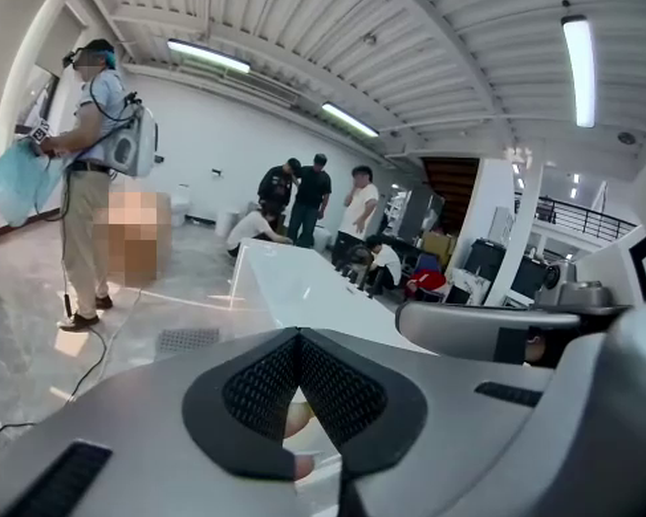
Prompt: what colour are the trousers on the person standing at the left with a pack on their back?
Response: beige

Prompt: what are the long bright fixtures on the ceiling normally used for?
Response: they're used to light up the room.

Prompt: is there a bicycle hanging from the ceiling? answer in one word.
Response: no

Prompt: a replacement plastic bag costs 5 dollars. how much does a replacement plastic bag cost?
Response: a replacement plastic bag costs 5 dollars.

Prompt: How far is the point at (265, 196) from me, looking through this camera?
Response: Somewhere near 2.84 metres.

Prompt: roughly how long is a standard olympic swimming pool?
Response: 50 metres

